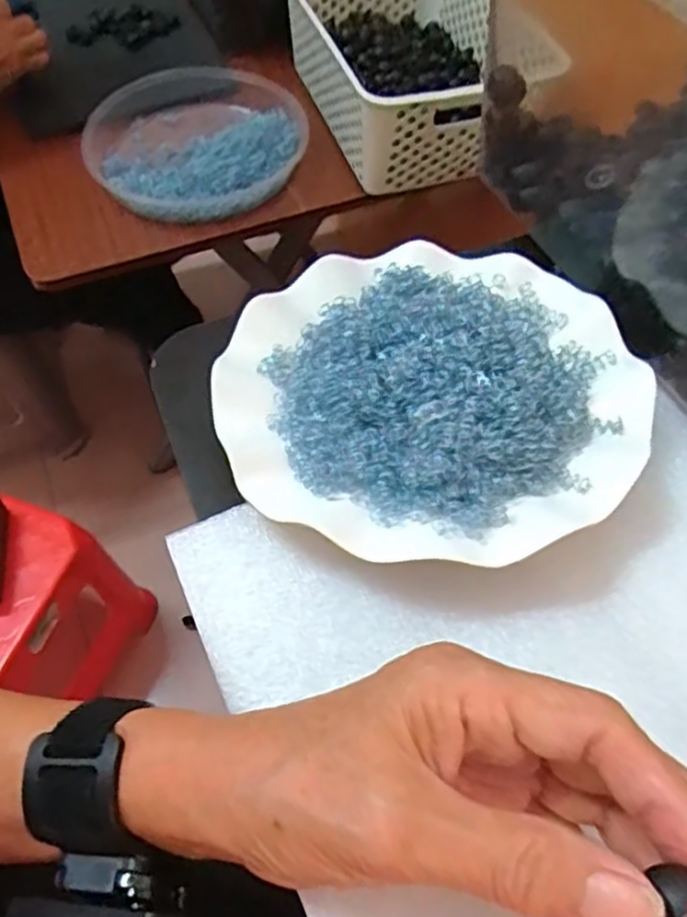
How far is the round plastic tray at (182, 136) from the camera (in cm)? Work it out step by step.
Edges: (81, 142), (308, 142)
Real size ≈ 24.2 cm
Size in the image = 308 − 81 = 227 px
Focal length ≈ 720 px
Depth = focal length × real size / size in the image = 720 × 24.2 / 227 = 76.8 cm
